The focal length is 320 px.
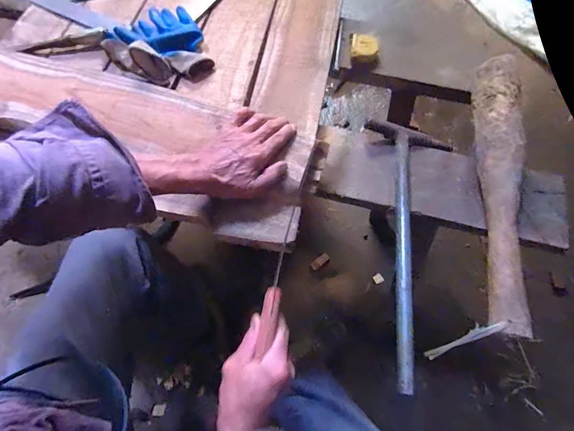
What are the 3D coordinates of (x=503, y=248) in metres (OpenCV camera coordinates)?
(0.304, 0.046, 0.451)

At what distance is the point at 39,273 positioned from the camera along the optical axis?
96.5 centimetres

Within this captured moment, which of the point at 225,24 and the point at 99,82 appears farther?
the point at 225,24

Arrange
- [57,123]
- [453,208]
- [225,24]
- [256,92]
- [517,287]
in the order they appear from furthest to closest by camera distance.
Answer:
1. [225,24]
2. [256,92]
3. [453,208]
4. [517,287]
5. [57,123]

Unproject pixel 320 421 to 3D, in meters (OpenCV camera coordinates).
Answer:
(0.060, 0.366, 0.572)

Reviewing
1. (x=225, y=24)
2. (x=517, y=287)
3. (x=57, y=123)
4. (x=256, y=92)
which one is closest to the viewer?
(x=57, y=123)

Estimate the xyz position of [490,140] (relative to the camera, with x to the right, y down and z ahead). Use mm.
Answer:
(316, -117, 499)

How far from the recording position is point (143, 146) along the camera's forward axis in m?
0.489

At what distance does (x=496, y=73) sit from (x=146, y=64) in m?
0.604

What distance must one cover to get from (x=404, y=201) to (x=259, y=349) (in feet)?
1.013

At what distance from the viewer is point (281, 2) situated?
2.221ft

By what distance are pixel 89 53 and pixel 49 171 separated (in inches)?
17.98

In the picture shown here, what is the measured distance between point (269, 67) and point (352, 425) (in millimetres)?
647

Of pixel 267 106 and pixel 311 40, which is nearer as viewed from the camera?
pixel 267 106

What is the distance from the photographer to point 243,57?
61.0cm

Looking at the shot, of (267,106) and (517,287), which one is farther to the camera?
(267,106)

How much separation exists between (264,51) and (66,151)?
432mm

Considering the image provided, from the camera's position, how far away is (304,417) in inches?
23.31

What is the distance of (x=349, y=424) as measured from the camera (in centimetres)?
54.3

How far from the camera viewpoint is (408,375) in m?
0.397

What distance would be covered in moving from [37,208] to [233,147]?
236 millimetres

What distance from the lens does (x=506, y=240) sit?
453 millimetres

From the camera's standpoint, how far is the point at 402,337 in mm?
420
